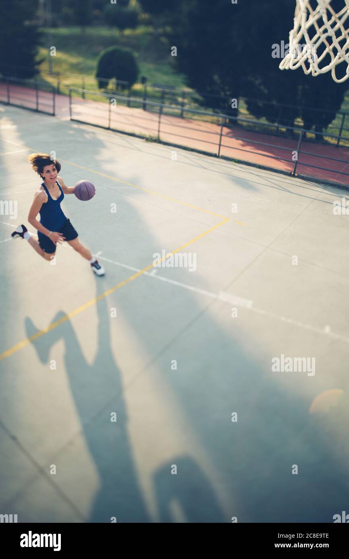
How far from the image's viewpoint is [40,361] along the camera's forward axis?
5.14 m

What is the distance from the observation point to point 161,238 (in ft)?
27.7

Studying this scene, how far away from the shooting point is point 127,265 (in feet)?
24.3

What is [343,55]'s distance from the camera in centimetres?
780

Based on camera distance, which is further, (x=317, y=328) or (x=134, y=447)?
(x=317, y=328)

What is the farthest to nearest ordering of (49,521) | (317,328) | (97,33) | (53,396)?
1. (97,33)
2. (317,328)
3. (53,396)
4. (49,521)

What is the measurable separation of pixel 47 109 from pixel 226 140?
9.37 m

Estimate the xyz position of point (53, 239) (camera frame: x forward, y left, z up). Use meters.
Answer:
(6.05, 1.75, 0.58)

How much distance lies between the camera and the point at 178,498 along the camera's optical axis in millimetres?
3789

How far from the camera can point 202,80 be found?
19.7 m

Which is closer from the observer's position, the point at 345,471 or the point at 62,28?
the point at 345,471

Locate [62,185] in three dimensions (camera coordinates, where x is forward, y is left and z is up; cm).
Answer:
(668, 180, 151)

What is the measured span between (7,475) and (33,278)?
11.5 feet

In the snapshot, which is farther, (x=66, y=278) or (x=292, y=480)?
(x=66, y=278)

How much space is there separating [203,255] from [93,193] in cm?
234

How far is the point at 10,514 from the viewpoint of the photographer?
11.8ft

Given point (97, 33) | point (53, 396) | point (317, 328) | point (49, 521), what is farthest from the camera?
point (97, 33)

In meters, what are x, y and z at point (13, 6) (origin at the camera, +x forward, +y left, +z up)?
(27.03, 10.46, 17.73)

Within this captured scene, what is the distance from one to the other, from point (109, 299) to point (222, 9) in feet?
54.4

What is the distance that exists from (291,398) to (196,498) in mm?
1705

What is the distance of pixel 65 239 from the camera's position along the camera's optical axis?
671 centimetres

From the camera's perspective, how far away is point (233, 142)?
1697cm

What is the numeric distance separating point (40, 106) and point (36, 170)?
17.2 metres
